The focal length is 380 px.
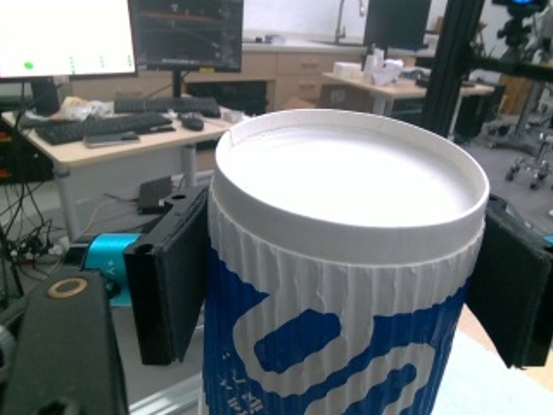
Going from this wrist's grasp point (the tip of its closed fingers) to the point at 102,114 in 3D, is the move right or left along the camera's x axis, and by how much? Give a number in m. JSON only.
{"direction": "left", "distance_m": 0.684}

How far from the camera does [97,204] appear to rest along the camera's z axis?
2.162 meters

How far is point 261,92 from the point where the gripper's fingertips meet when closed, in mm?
2691

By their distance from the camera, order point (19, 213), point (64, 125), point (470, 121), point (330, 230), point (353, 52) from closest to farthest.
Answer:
point (330, 230) → point (64, 125) → point (19, 213) → point (353, 52) → point (470, 121)

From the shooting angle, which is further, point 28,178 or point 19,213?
point 28,178

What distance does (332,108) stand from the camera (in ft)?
8.014

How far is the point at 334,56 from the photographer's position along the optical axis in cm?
287.0

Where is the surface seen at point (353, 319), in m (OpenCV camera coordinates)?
(0.014, 0.021, 0.070)

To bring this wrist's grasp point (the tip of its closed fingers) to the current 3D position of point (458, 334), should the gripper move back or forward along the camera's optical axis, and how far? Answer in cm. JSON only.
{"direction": "forward", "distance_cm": 47.8}

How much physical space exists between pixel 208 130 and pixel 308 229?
1.433 metres

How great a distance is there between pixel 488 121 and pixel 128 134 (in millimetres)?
4274

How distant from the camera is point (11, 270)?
1.357 meters

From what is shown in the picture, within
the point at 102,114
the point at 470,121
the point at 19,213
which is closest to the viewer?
the point at 102,114

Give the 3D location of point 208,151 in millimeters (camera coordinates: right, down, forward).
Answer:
(-470, -390, 2633)

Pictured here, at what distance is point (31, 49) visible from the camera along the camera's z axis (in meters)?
1.262

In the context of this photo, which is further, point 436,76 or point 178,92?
point 178,92

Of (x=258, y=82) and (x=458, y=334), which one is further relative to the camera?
(x=258, y=82)

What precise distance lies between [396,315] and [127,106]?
168.2cm

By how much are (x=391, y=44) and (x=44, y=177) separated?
98.04 inches

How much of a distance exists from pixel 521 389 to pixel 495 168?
10.251ft

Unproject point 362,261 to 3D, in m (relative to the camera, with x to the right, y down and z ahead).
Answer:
(0.015, 0.010, 0.066)

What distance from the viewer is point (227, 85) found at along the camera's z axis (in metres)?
2.516

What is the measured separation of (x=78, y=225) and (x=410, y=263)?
1749 mm

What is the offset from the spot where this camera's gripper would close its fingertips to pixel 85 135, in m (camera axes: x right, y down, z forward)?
(-0.640, -0.243, 1.144)

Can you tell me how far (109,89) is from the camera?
2022mm

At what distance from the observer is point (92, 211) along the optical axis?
2.097 metres

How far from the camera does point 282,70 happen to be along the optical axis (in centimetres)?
268.0
